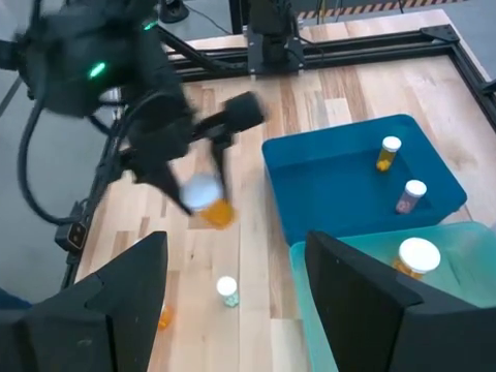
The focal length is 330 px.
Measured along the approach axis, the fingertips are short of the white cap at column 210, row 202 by 234 mm.
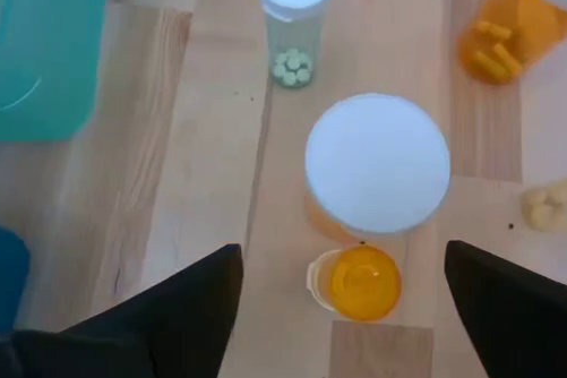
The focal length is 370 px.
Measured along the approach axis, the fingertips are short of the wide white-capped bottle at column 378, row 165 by 11 mm.
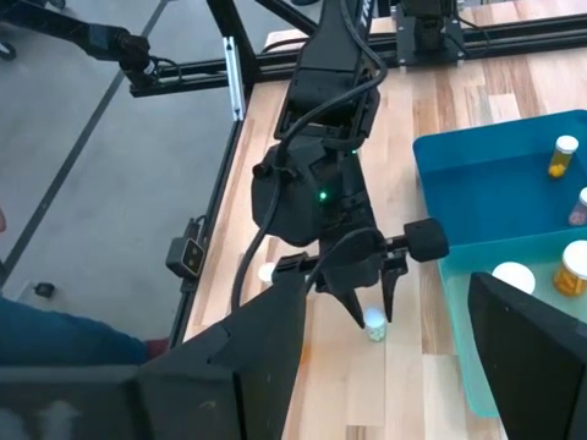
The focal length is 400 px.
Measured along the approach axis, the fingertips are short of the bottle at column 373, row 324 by 282 mm.
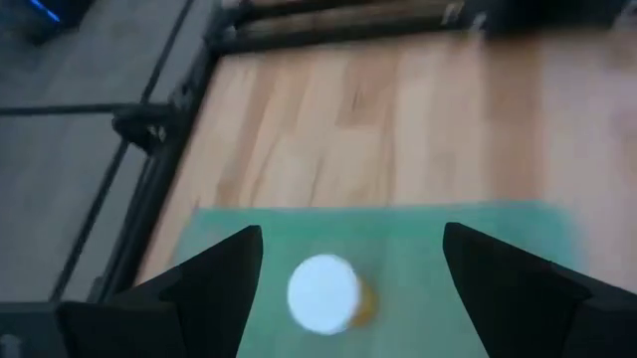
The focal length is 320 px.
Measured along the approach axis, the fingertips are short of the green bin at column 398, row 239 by 129 mm.
